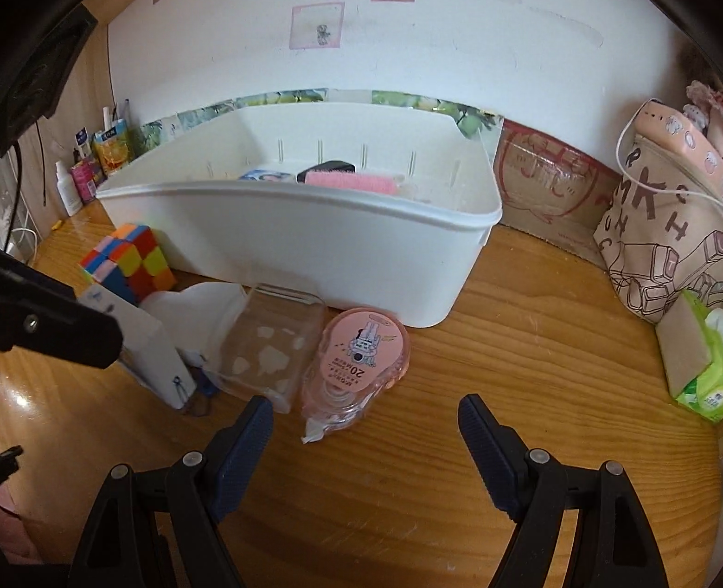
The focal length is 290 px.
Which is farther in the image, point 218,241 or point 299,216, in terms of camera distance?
point 218,241

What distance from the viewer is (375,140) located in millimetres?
306

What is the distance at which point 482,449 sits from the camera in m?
0.08

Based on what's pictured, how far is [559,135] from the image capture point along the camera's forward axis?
9.22 inches

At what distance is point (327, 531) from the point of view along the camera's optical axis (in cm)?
9.3

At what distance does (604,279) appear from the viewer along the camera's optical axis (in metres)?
0.22

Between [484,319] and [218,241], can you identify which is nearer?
[218,241]

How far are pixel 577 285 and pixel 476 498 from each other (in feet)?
0.70

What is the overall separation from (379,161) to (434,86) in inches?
4.66

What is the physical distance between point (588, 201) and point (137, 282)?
1.541ft

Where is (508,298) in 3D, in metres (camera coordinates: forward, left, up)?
(0.195, -0.110, -0.002)

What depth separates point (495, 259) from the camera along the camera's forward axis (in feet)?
0.74

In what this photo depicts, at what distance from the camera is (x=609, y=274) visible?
0.743 feet

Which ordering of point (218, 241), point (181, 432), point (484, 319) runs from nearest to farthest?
1. point (181, 432)
2. point (218, 241)
3. point (484, 319)

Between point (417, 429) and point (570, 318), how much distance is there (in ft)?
0.52

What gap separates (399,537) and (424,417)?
63 millimetres

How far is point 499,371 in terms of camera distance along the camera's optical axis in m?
0.15

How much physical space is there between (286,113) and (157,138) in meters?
0.35

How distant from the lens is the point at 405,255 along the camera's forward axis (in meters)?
0.13

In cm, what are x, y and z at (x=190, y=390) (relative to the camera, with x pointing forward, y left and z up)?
(12.8, 9.2, -5.0)

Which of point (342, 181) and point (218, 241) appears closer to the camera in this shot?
point (218, 241)

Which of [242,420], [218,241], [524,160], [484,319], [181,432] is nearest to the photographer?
[242,420]

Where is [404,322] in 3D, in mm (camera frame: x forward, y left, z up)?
(166, -25, -16)
